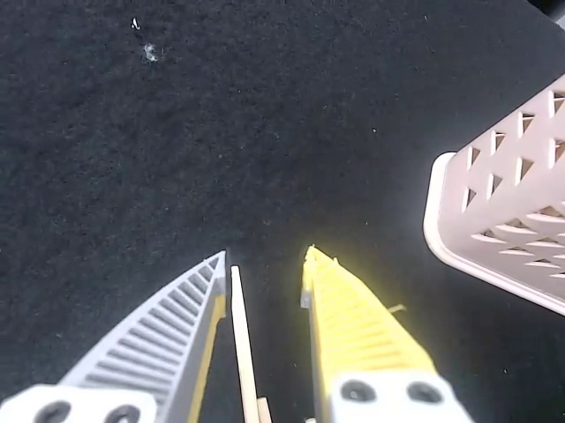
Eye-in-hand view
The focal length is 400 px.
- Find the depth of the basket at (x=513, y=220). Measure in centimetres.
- Somewhere near 17.2cm.
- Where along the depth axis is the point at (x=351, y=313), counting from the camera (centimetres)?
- The point at (x=351, y=313) sits about 10.7cm away.
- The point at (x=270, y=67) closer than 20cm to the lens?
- No
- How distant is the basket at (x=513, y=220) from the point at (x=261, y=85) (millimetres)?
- 146mm or so.
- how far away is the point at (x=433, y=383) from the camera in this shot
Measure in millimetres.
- I'd estimate 80mm.
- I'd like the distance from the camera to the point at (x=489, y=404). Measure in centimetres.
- 19.2cm.
